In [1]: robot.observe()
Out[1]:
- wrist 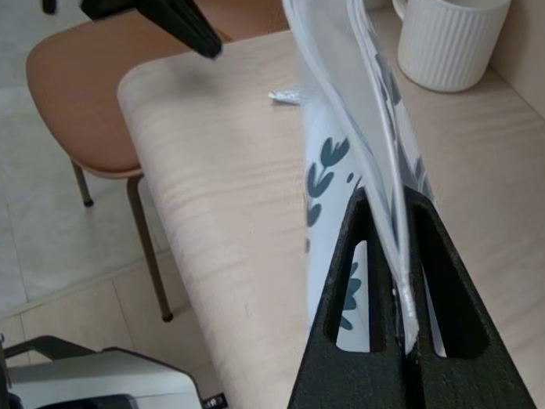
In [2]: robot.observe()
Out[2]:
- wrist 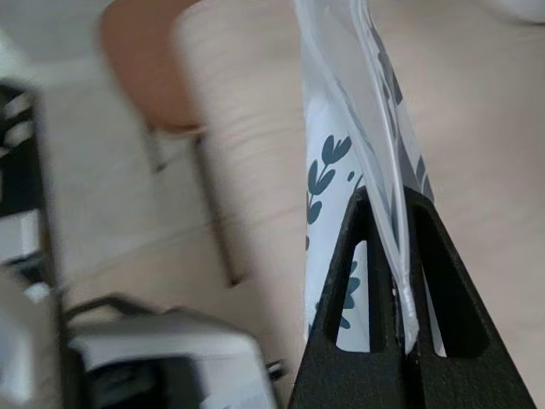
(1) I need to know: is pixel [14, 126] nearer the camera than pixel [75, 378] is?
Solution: no
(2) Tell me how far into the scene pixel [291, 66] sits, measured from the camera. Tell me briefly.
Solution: About 0.414 m.
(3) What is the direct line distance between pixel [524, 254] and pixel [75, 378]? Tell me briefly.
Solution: Best guess: 0.425 m.
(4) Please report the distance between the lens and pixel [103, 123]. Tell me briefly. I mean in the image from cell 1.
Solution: 0.914 m from the camera.
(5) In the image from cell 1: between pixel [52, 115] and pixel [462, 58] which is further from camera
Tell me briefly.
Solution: Pixel [52, 115] is the more distant one.
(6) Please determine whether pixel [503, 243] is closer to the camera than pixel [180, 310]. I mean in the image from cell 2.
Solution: yes
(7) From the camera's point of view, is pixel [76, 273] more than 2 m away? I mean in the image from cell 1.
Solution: no
